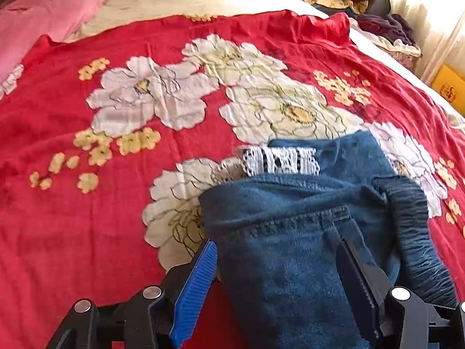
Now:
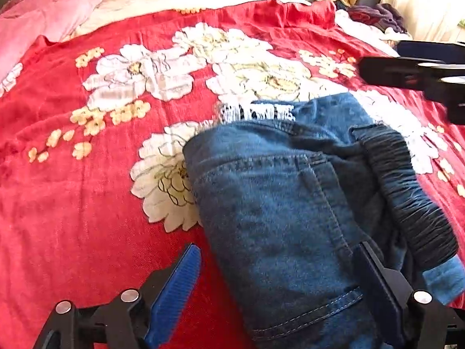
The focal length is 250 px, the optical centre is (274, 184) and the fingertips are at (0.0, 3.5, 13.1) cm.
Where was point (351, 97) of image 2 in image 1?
[370, 136]
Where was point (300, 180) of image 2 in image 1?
[324, 241]
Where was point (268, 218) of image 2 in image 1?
[292, 289]
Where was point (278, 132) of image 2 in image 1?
[303, 189]
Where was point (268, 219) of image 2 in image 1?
[292, 289]
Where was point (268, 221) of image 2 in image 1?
[292, 291]
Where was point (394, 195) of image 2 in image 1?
[409, 252]
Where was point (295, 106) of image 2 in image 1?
[316, 148]
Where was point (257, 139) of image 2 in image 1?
[280, 195]
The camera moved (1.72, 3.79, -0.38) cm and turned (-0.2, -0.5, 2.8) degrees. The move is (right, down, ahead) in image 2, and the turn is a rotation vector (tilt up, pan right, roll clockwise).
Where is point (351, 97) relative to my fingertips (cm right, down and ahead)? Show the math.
Same point in image 1: (370, 136)
Lens distortion: too large to triangulate
Depth by eye ≈ 24.8 cm
Right of the camera ≈ 8.3 cm
Down from the camera ≈ -9.2 cm
Offset = (right, down, depth) − fingertips = (8.3, -9.2, 24.8) − (0.0, 3.5, 13.1) = (8.3, -12.7, 11.7) cm
Between the fingers? no
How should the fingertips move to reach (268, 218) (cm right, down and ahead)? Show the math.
Same point in image 1: (292, 289)
Lens distortion: too large to triangulate
Depth by eye ≈ 13.1 cm
Right of the camera = (x − centre x) × depth / focal length = (268 − 274) × 13.1 / 250 = -0.3 cm
Down from the camera = (y − centre y) × depth / focal length = (218 − 184) × 13.1 / 250 = 1.8 cm
Offset = (right, down, depth) − fingertips = (-0.3, 1.8, 13.1) − (0.0, 3.5, 13.1) = (-0.3, -1.7, 0.0) cm
Between the fingers? maybe
